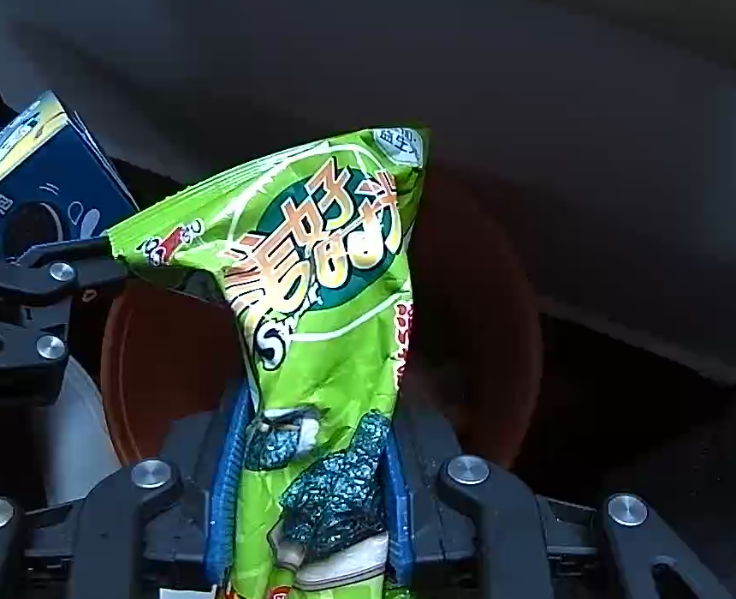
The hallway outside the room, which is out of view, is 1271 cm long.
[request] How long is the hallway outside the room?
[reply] 1271 cm
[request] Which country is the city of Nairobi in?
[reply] Nairobi is in Kenya.
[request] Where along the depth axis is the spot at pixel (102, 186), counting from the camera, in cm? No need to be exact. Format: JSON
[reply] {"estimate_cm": 14}
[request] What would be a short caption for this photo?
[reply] Robot gripper holding a snack bag
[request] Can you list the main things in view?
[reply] Green snack bag, black gripper with blue pads, reddish-orange round container, dark blue box
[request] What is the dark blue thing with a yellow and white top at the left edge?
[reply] A printed box
